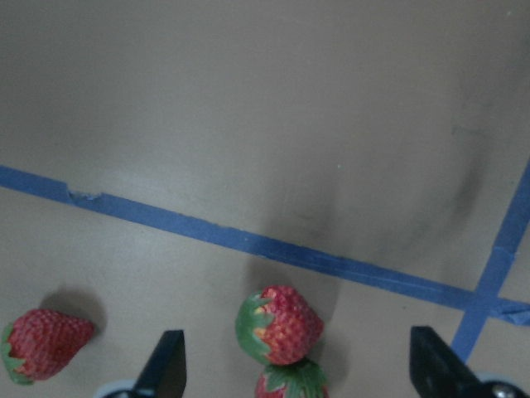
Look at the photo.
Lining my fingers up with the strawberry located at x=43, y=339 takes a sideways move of 11.0cm to the left.
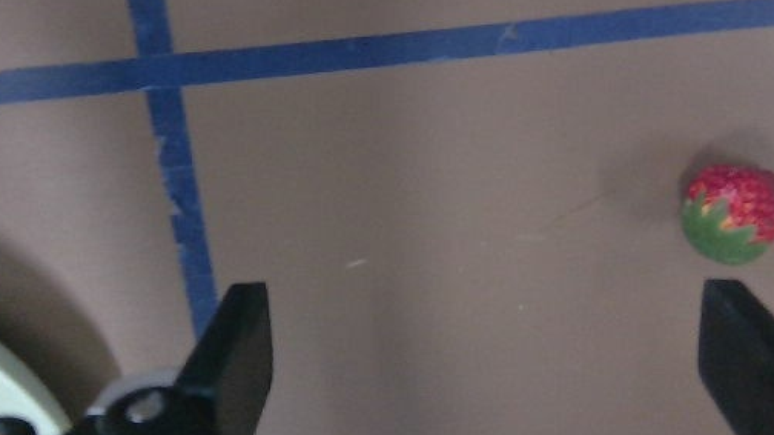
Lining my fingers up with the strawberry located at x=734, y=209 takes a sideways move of 8.1cm to the right.
